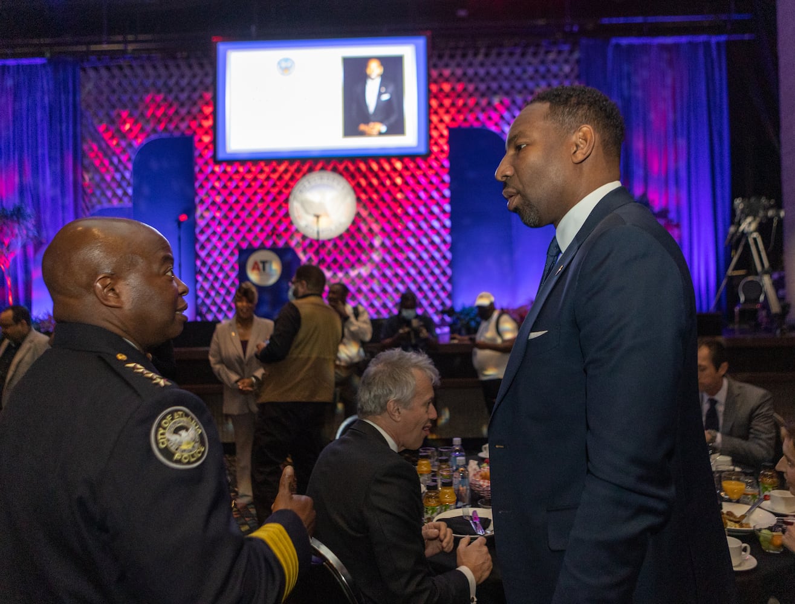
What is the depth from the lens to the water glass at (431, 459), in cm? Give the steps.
Edge pixels: (431, 446), (431, 470)
Actual size parallel to the image plane ≈ 7.5 cm
Apparent size = 470 − 446 = 24 px
Focal length ≈ 640 px
Depth = focal length × actual size / apparent size = 640 × 7.5 / 24 = 200.0 cm
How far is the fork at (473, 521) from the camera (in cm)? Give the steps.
Edge pixels: (467, 507), (480, 536)
Actual size parallel to the image plane ≈ 7.4 cm
Apparent size = √((480 − 467)² + (536 − 507)²) = 32 px
Depth = focal length × actual size / apparent size = 640 × 7.4 / 32 = 148.0 cm
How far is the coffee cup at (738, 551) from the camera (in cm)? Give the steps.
Edge pixels: (728, 536), (734, 567)
Actual size parallel to the image plane ≈ 6.2 cm
Apparent size = √((734 − 728)² + (567 − 536)²) = 32 px
Depth = focal length × actual size / apparent size = 640 × 6.2 / 32 = 124.0 cm
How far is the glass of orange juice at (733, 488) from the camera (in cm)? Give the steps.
Edge pixels: (734, 471), (734, 501)
Actual size parallel to the image plane ≈ 7.7 cm
Apparent size = 501 − 471 = 30 px
Depth = focal length × actual size / apparent size = 640 × 7.7 / 30 = 164.3 cm
